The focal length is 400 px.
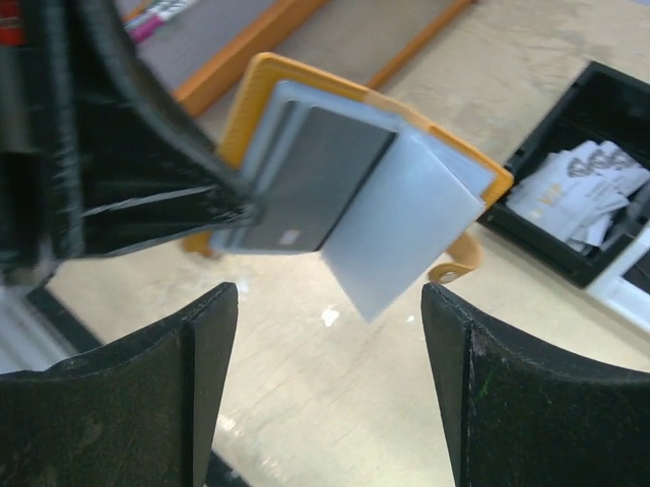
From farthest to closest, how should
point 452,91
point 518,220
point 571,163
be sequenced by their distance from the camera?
point 452,91 → point 571,163 → point 518,220

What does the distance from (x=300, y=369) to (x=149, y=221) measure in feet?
0.954

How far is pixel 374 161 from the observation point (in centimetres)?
20.2

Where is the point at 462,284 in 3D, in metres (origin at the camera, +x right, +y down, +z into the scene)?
(0.135, 0.037, 0.410)

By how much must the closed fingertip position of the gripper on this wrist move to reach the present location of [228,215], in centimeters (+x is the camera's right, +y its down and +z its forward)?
(-4.5, -3.1, 2.9)

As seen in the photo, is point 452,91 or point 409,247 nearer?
point 409,247

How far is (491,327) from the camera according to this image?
9.8cm

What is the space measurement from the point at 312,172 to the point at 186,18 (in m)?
0.324

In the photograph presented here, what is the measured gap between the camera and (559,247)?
14.21 inches

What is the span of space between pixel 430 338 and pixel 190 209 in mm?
109

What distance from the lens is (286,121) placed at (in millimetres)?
163

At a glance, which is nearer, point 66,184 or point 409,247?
point 66,184

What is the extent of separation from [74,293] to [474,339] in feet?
1.793

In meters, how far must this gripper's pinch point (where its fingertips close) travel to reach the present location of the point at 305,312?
0.291

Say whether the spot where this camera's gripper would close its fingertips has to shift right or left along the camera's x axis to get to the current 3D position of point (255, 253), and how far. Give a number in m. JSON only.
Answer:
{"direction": "left", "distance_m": 0.039}

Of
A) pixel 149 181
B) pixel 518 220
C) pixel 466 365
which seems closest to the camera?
pixel 466 365

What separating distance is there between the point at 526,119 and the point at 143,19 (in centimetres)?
42.5

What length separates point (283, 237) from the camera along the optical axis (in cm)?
21.4

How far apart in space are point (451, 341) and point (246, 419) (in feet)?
1.163

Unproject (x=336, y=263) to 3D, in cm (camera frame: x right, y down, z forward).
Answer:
(0.3, 0.8, 23.4)

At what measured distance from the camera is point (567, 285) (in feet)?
1.279

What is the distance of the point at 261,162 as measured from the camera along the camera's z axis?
173 mm

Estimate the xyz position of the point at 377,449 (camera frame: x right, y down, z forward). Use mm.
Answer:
(43, 191, 376)

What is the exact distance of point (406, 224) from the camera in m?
0.201

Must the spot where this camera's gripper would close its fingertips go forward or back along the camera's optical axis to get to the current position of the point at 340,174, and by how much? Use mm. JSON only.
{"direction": "forward", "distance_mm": 48}

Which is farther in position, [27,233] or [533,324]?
[533,324]

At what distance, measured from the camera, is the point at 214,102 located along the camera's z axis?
0.541 meters
